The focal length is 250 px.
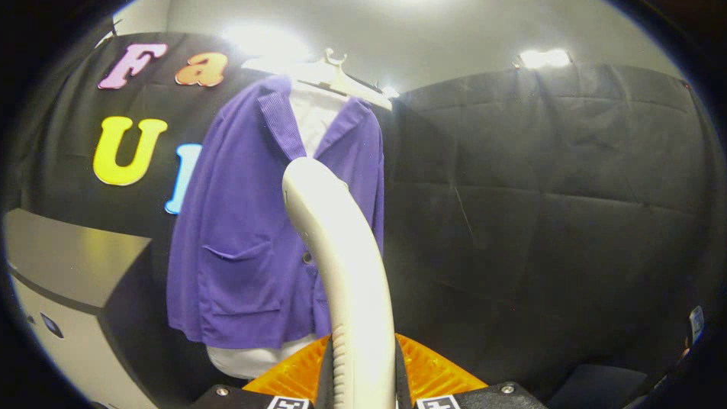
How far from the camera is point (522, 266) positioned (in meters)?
0.58

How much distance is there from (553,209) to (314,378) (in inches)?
28.20

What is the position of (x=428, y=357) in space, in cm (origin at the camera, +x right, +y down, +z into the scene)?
(3.2, 8.5, 9.8)

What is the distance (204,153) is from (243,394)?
403mm

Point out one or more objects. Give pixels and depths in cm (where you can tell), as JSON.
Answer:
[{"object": "purple jacket", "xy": [250, 235], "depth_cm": 37.5}, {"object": "hanger", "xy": [336, 71]}, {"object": "grey cabinet", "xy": [75, 288]}, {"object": "white shirt", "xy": [319, 117], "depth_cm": 46.3}, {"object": "garment steamer", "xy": [345, 280], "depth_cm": 11.6}]

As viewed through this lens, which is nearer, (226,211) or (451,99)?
(226,211)

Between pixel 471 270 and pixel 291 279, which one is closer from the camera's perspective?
pixel 291 279

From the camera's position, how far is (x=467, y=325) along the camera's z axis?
655 mm

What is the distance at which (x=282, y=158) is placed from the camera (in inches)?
15.77

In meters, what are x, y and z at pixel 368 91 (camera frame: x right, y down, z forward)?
(0.013, -0.323, 0.566)

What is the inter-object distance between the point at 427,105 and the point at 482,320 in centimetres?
102.4

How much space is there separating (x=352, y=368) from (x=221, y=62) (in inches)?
49.05

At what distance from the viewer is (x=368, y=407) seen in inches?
2.82

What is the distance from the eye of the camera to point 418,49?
169.0 centimetres

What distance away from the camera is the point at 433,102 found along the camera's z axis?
102.6 centimetres

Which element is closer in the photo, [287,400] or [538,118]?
[287,400]

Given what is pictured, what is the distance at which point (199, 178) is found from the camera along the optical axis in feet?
1.11

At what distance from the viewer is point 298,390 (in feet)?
0.23
